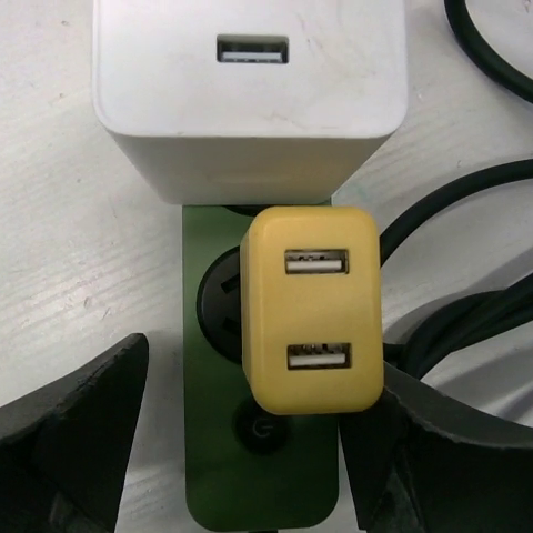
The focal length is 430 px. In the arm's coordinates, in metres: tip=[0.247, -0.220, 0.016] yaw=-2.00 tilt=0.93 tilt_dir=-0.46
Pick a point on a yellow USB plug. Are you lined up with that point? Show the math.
Yellow USB plug: at (313, 311)
Going straight down, the gripper lands at: (239, 341)
Error right in the picture ≈ 0.014 m
Error up in the picture ≈ 0.012 m
Picture right, in the arm's axes = (cos(yaw), sin(yaw)) = (cos(-2.00), sin(-2.00)) = (-0.416, -0.909)
Picture up, in the arm's axes = (-sin(yaw), cos(yaw)) = (0.909, -0.416)
Move = error right × picture right + error up × picture up = 0.014 × (-0.416, -0.909) + 0.012 × (0.909, -0.416) = (0.005, -0.018) m
Goal = tip + move = (0.247, -0.220) + (0.005, -0.018) = (0.252, -0.238) m
Distance to move = √(0.005² + (-0.018)²) = 0.019 m
Lined up (within 0.02 m)? 0.019 < 0.02, so yes
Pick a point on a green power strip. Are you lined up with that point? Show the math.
Green power strip: at (257, 489)
Going straight down, the gripper lands at: (239, 341)
Error right in the picture ≈ 0.005 m
Error up in the picture ≈ -0.040 m
Picture right, in the arm's axes = (cos(yaw), sin(yaw)) = (cos(-2.00), sin(-2.00)) = (-0.416, -0.909)
Picture up, in the arm's axes = (-sin(yaw), cos(yaw)) = (0.909, -0.416)
Move = error right × picture right + error up × picture up = 0.005 × (-0.416, -0.909) + (-0.040) × (0.909, -0.416) = (-0.038, 0.012) m
Goal = tip + move = (0.247, -0.220) + (-0.038, 0.012) = (0.209, -0.208) m
Distance to move = √((-0.038)² + 0.012²) = 0.040 m
Lined up (within 0.02 m)? 0.040 ≥ 0.02, so no
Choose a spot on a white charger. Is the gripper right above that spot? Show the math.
White charger: at (251, 83)
Going straight down, the gripper lands at: (239, 341)
Error right in the picture ≈ 0.002 m
Error up in the picture ≈ 0.050 m
Picture right, in the arm's axes = (cos(yaw), sin(yaw)) = (cos(-2.00), sin(-2.00)) = (-0.416, -0.909)
Picture up, in the arm's axes = (-sin(yaw), cos(yaw)) = (0.909, -0.416)
Move = error right × picture right + error up × picture up = 0.002 × (-0.416, -0.909) + 0.050 × (0.909, -0.416) = (0.045, -0.023) m
Goal = tip + move = (0.247, -0.220) + (0.045, -0.023) = (0.292, -0.243) m
Distance to move = √(0.045² + (-0.023)²) = 0.051 m
Lined up (within 0.02 m)? 0.051 ≥ 0.02, so no
